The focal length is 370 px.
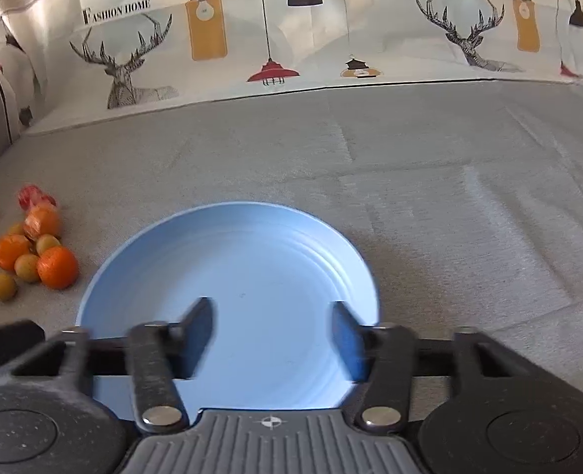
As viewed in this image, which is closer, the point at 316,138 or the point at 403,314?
the point at 403,314

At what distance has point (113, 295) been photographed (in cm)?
25.5

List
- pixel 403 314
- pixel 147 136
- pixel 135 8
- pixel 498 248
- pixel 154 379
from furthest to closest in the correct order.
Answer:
1. pixel 135 8
2. pixel 147 136
3. pixel 498 248
4. pixel 403 314
5. pixel 154 379

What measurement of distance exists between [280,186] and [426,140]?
0.182 m

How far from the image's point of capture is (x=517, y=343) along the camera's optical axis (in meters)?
0.219

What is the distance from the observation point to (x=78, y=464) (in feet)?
0.130

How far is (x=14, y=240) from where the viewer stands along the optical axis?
286 mm

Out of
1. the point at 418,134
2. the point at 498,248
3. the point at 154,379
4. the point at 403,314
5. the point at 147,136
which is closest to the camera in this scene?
the point at 154,379

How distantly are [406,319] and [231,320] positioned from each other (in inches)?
4.78

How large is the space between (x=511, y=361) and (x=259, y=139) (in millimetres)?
388

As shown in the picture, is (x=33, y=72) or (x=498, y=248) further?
(x=33, y=72)

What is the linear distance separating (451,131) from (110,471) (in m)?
0.464

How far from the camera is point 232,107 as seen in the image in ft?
1.616

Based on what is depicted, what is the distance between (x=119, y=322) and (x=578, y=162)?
0.520m

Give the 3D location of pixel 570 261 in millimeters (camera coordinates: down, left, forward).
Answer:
(24, -247, 262)

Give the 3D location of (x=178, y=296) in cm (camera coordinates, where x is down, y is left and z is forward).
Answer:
(4.5, 8.4, 26.8)

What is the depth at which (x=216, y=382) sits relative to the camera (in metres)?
0.220

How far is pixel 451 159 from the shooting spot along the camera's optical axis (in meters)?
0.373

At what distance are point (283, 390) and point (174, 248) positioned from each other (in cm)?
14.6

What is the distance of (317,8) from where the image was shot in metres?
0.537

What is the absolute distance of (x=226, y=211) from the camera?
302 millimetres

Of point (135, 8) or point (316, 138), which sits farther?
point (135, 8)

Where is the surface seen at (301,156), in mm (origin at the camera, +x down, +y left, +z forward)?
(-86, -11, 394)
